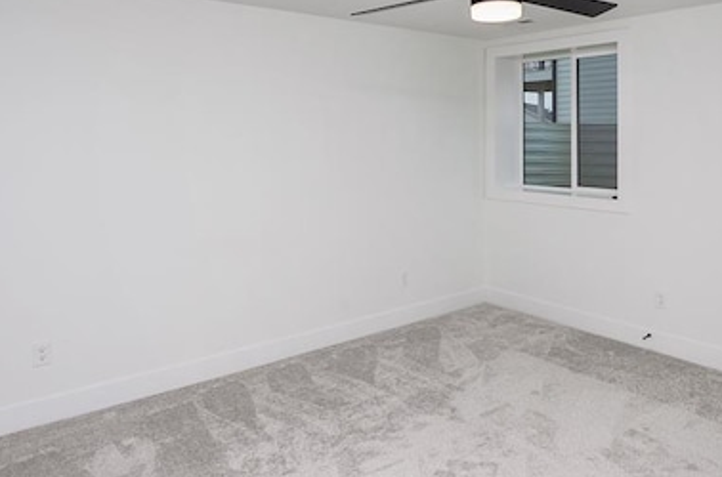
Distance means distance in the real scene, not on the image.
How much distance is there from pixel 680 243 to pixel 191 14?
139 inches

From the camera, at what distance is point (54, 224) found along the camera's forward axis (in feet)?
11.3

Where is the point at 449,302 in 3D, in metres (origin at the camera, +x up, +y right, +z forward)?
(-0.54, 0.78, 5.39)

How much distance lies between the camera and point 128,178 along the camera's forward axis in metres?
3.67

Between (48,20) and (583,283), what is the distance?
3993 mm

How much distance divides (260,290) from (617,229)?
8.60 feet

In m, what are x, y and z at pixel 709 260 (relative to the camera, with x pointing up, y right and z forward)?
(-0.14, 2.31, 4.01)

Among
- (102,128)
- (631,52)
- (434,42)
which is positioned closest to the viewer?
(102,128)

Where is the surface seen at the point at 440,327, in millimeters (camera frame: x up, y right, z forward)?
(-697, 639, 4982)

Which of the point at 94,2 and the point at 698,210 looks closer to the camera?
the point at 94,2

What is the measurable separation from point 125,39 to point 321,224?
70.2 inches

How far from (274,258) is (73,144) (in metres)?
1.46

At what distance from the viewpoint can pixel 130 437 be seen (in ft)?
10.9

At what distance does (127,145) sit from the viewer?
3632 mm

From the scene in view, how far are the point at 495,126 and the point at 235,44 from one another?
2.44 m

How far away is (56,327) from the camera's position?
3.52 meters

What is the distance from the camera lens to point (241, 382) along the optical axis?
13.2ft

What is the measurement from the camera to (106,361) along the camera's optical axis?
3.71 meters

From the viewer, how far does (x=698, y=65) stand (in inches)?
154

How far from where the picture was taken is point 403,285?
16.7 ft

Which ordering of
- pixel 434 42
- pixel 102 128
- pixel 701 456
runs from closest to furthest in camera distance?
pixel 701 456
pixel 102 128
pixel 434 42

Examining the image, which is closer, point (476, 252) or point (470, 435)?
point (470, 435)

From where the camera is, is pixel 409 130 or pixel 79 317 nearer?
pixel 79 317
